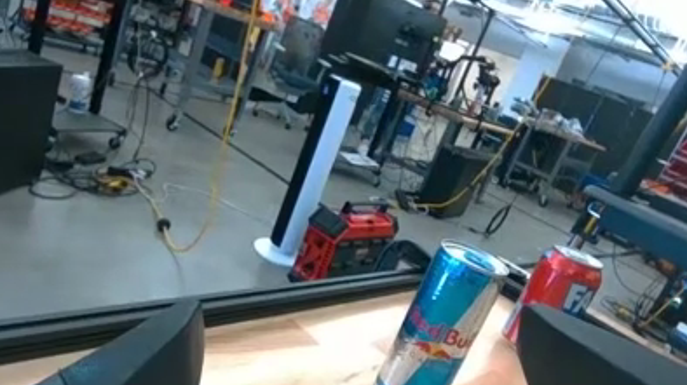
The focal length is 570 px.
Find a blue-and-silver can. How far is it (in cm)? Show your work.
Position in the image: (438, 337)
Endpoints: (403, 317), (469, 349)
Span in pixels = √((469 − 403)² + (349 − 317)²) = 73 px
True span ≈ 5.0 cm
Distance = focal length × true span ÷ span in pixels = 570 × 5.0 ÷ 73 = 39.0 cm
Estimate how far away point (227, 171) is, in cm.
372.4
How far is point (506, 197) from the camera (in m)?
5.076
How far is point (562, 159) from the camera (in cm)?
460.4
